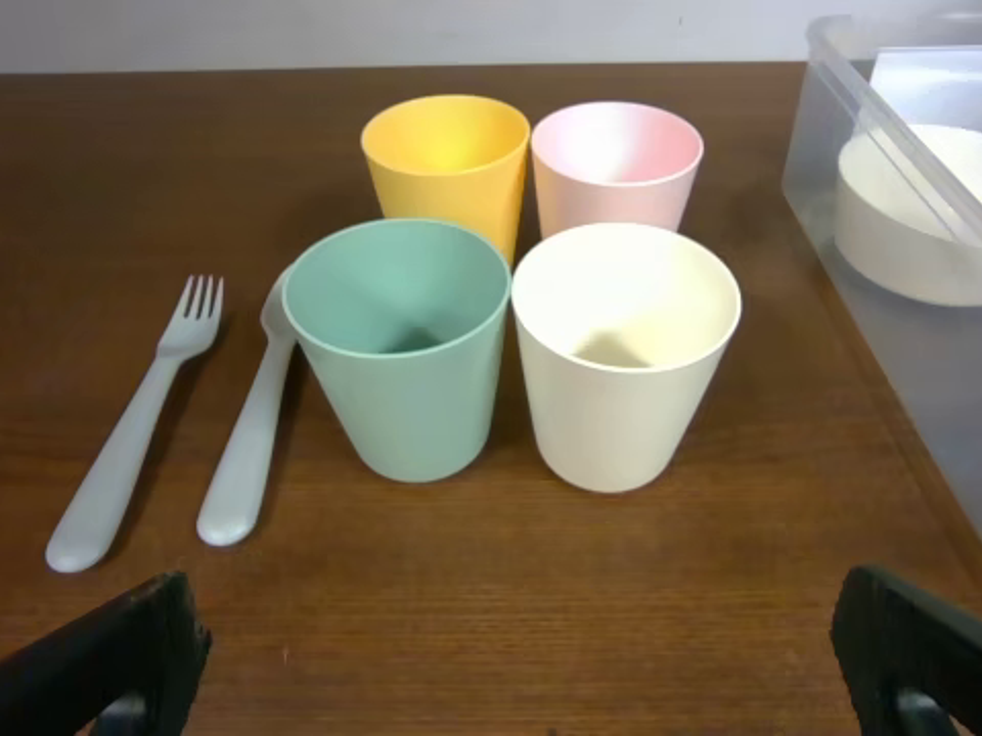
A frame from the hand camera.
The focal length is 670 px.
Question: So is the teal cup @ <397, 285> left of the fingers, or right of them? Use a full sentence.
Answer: The teal cup @ <397, 285> is positioned to the gripper's left.

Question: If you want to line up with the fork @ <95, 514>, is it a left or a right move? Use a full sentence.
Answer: In this image, the fork sits on the gripper's left.

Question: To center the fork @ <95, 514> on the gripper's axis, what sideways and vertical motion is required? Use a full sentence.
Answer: To line the gripper up with the fork @ <95, 514> in its own frame, it should move 16.5 cm to the left and 8.9 cm down.

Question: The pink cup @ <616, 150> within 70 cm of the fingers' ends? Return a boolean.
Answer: True

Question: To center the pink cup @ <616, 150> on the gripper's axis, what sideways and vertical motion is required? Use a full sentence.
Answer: In the end effector's frame, pointing the fingers straight at the pink cup @ <616, 150> calls for a shift of 4.5 cm to the right and 2.5 cm up.

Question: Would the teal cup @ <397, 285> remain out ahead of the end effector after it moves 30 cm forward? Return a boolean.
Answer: False

